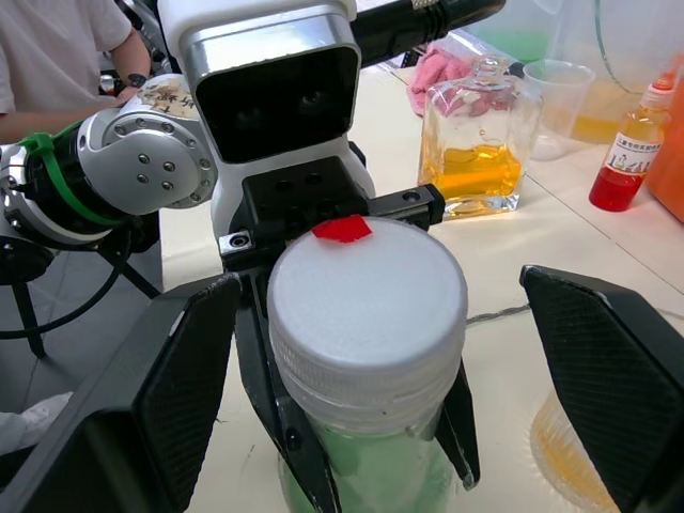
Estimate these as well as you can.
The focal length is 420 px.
Question: If you stretched a string from the cap at (368,305) straight to the spot at (576,187), how long would it be?
[A] 458 mm [B] 222 mm
Answer: A

Question: What's the camera depth reading for the person at (64,52)?
[A] 1487 mm [B] 853 mm
Answer: B

Question: Give me the depth of the spot at (448,378).
[A] 47 mm [B] 91 mm [C] 24 mm
Answer: B

